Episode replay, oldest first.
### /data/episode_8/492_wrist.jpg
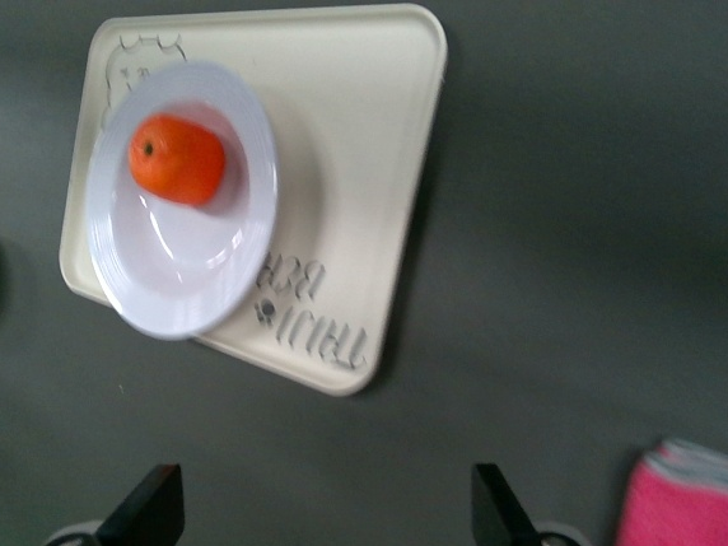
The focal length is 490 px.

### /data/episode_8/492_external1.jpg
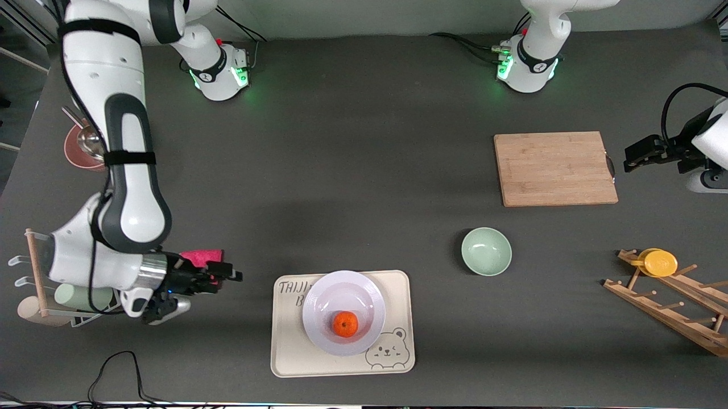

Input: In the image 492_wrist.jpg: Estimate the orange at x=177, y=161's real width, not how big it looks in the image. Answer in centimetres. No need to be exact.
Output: 7 centimetres
